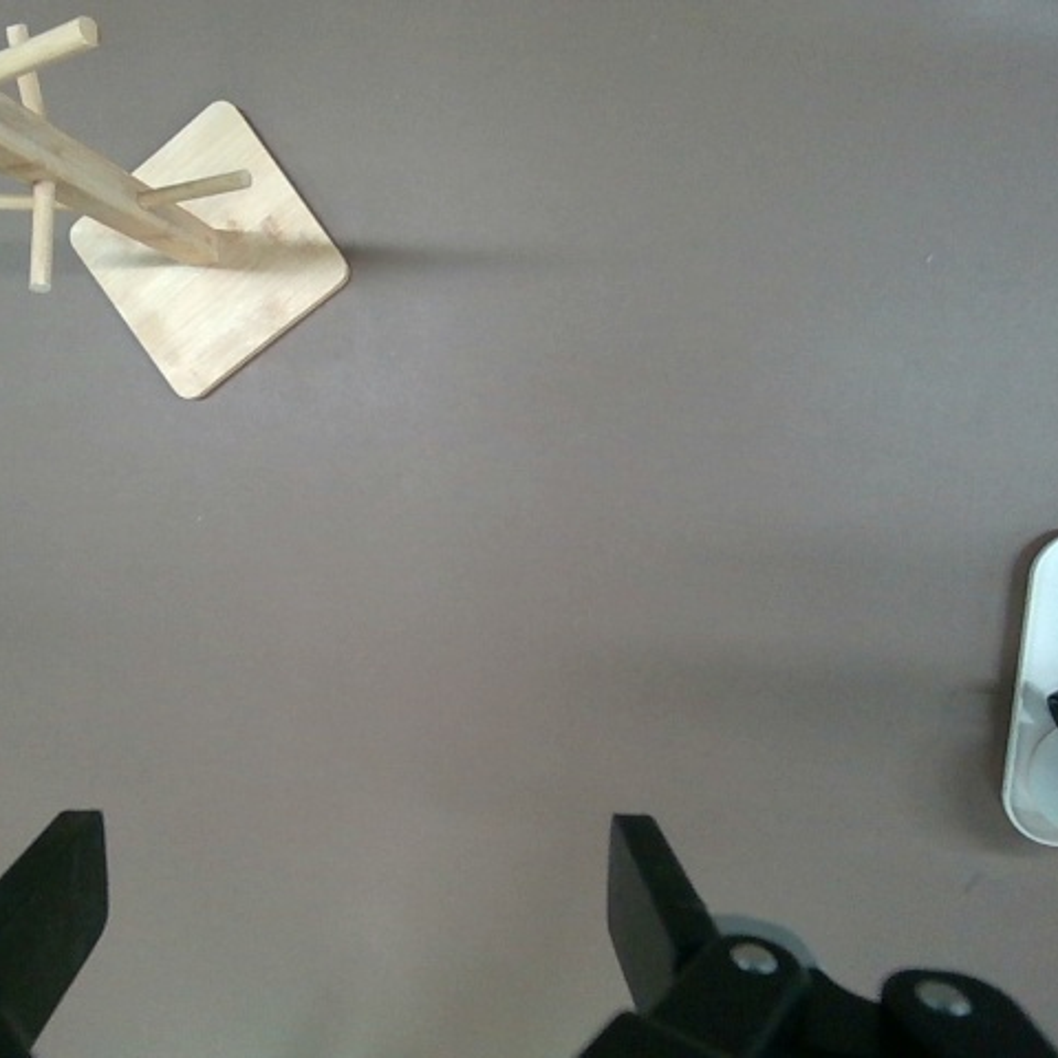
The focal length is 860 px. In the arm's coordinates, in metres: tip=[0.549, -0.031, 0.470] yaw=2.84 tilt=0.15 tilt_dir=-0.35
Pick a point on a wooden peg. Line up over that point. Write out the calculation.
Wooden peg: pixel (73, 38)
Going straight down, the gripper lands at: (492, 569)
Error right in the image ≈ -0.124 m
Error up in the image ≈ 0.227 m
Image right, in the arm's axes = (cos(yaw), sin(yaw)) = (cos(2.84), sin(2.84)) = (-0.955, 0.297)
Image up, in the arm's axes = (-sin(yaw), cos(yaw)) = (-0.297, -0.955)
Move = error right × image right + error up × image up = -0.124 × (-0.955, 0.297) + 0.227 × (-0.297, -0.955) = (0.051, -0.254) m
Target = tip + move = (0.549, -0.031) + (0.051, -0.254) = (0.600, -0.285) m
Length of the move = √(0.051² + (-0.254)²) = 0.259 m
Already lined up (within 0.02 m)? 0.259 ≥ 0.02, so no
